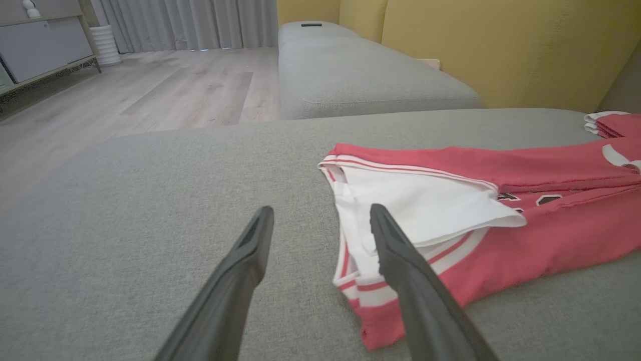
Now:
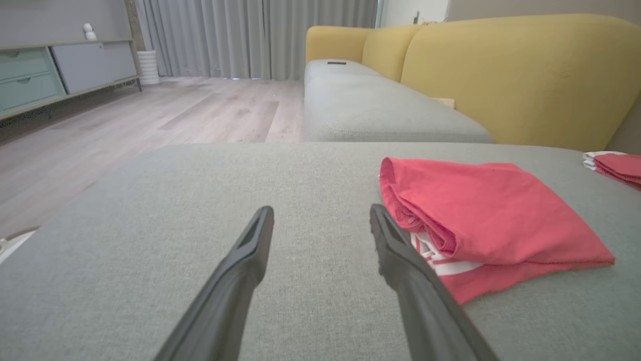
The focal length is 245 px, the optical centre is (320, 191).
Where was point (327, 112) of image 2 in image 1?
[301, 83]
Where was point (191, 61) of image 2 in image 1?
[153, 33]
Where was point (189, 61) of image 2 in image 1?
[150, 34]
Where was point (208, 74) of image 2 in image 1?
[173, 47]
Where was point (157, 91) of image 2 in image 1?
[119, 71]
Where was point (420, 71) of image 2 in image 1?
[402, 30]
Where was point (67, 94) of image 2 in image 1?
[15, 83]
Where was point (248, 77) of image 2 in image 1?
[218, 47]
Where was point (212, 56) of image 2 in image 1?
[175, 26]
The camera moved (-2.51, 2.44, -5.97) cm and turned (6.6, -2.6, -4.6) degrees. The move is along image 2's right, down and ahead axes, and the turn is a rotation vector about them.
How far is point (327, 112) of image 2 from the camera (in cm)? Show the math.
Same point in image 1: (301, 83)
Lens distortion: small
Corrected for the turn = (301, 83) rotated by (-6.6, 2.6, 4.6) degrees = (320, 115)
Disparity in x = 320 - 327 = -7 px, too small to triangulate
Depth ~ 81.4 cm
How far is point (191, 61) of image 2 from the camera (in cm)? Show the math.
Same point in image 1: (153, 33)
Lens distortion: small
Corrected for the turn = (153, 33) rotated by (-6.6, 2.6, 4.6) degrees = (190, 63)
Disparity in y = 63 - 61 = 2 px, too small to triangulate
Depth ~ 339.7 cm
